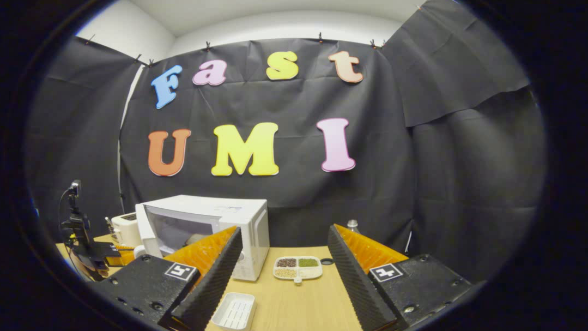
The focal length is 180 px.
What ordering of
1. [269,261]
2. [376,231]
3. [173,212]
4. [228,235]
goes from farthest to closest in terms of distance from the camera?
[376,231] > [269,261] > [173,212] > [228,235]

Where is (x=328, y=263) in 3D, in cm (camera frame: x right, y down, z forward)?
(13.0, 39.6, 52.5)

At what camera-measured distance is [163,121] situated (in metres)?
0.816

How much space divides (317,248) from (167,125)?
43.84 inches

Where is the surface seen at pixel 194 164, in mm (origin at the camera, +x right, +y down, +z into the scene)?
(-547, -3, 855)

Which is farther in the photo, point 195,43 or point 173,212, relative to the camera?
point 195,43

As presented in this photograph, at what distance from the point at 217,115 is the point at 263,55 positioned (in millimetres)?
532

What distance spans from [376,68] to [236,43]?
96.3 cm

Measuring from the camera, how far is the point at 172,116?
2.742 feet

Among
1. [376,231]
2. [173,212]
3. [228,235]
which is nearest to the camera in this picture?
[228,235]

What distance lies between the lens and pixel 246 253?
391 mm

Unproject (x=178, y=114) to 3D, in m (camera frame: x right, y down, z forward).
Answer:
(-0.698, -0.351, 0.846)

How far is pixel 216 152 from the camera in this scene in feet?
2.814

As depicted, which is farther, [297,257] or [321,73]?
[321,73]

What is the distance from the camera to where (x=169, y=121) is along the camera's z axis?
2.718 ft

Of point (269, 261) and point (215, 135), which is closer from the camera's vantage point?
point (269, 261)

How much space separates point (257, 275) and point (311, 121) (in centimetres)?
79.6

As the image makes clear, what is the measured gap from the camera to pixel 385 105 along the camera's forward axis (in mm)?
824

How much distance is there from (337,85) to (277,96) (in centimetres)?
34.5

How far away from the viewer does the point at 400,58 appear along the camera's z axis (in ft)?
2.344

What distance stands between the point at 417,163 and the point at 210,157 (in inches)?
42.99

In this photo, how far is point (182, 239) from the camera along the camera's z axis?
1.889 ft

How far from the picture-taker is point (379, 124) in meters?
0.823
